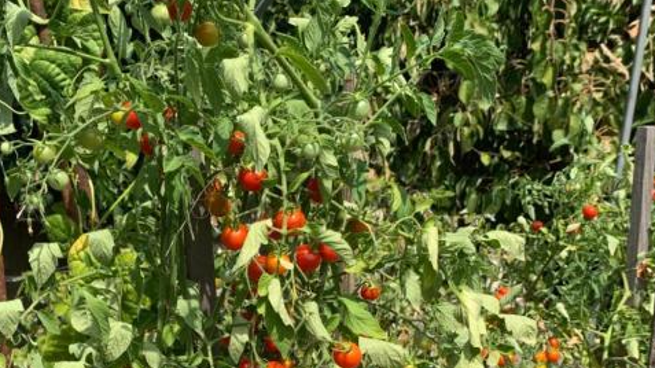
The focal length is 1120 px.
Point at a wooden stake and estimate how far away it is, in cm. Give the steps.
Location: (640, 208)
Edge pixels: (633, 305), (647, 128)
Span in the image = √((647 − 633)² + (305 − 128)²) = 178 px
Actual span ≈ 28.6 cm
Depth = focal length × actual span ÷ span in the image = 1120 × 28.6 ÷ 178 = 180.0 cm
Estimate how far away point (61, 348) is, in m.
1.247
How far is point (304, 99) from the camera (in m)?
1.256
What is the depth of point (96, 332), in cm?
115.5
